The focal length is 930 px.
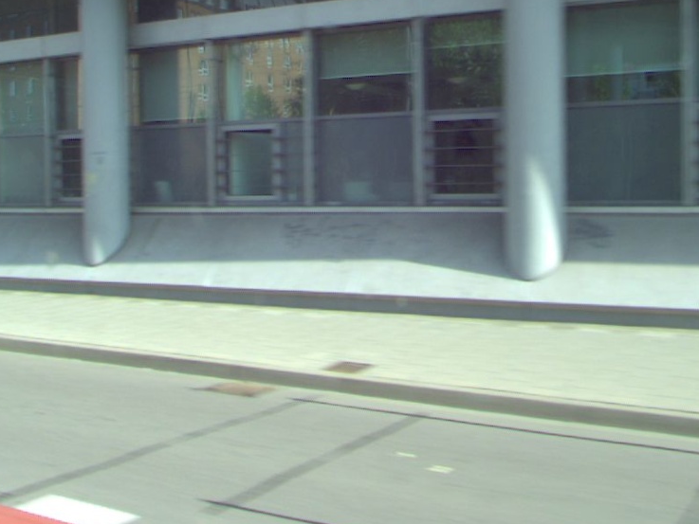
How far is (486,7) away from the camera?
1037 cm

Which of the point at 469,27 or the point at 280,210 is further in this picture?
the point at 280,210

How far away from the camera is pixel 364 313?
1042cm

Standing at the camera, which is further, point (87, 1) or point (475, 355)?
point (87, 1)

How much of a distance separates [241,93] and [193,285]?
111 inches

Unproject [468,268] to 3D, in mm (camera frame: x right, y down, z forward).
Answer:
(1280, 63, 10144)

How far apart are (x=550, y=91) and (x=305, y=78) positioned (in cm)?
555

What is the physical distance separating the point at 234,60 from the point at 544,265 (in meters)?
5.37

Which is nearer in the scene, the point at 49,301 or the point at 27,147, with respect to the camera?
the point at 49,301

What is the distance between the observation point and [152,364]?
333 inches

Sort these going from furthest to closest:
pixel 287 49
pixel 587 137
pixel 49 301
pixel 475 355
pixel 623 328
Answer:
1. pixel 287 49
2. pixel 49 301
3. pixel 587 137
4. pixel 623 328
5. pixel 475 355

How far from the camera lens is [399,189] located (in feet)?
37.0

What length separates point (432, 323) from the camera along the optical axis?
31.6ft

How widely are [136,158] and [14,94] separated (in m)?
2.96

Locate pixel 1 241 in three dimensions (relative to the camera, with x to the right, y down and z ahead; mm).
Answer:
(-5179, -308, 13774)

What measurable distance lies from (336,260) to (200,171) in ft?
9.17

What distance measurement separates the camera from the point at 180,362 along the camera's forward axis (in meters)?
8.28

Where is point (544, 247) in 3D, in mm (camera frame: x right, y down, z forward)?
(2022, -149, 9704)

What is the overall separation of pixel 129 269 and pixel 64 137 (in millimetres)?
2861

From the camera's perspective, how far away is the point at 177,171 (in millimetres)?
12842

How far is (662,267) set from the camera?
934 cm

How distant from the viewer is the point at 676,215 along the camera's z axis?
9.65m

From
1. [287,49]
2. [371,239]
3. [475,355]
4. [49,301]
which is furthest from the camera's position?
[287,49]
